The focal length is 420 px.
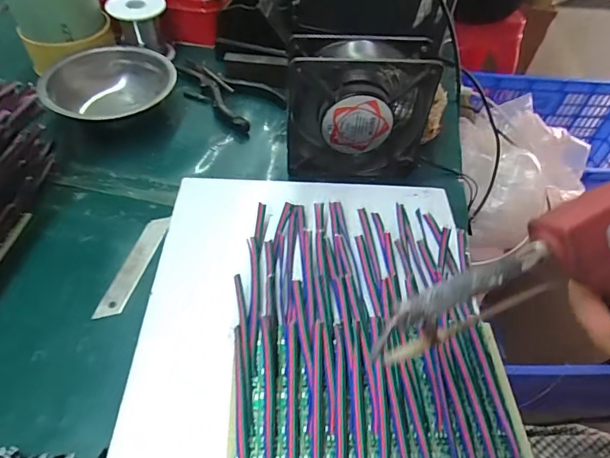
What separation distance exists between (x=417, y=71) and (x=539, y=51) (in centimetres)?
210.1

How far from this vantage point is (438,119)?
438 mm

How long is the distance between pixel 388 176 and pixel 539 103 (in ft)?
3.668

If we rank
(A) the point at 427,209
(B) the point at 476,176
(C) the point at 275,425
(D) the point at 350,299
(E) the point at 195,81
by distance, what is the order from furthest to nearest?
(B) the point at 476,176
(E) the point at 195,81
(A) the point at 427,209
(D) the point at 350,299
(C) the point at 275,425

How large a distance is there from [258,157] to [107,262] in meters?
0.172

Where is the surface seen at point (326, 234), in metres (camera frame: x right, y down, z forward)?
(0.015, 0.004, 0.303)

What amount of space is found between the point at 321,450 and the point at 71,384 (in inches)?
6.69

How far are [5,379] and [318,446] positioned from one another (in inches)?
8.22

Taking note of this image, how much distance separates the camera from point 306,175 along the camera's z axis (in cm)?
41.0

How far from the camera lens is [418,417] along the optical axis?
0.241m

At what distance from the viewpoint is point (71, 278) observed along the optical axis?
0.328 m

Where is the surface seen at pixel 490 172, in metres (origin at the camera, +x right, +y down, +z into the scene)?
(0.282, -0.085, 0.644)

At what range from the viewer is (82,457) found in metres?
0.249

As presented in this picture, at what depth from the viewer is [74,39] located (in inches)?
17.79

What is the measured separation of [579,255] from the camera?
20.1cm

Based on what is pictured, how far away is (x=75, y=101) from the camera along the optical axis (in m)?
0.432

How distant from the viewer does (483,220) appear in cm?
65.0

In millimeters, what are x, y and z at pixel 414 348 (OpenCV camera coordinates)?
(52, 57, 202)

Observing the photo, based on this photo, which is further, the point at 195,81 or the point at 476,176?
the point at 476,176

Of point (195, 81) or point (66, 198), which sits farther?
point (195, 81)

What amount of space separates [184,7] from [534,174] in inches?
21.15

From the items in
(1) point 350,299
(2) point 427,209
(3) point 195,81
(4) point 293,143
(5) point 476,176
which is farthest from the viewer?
(5) point 476,176

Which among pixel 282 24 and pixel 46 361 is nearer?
pixel 46 361
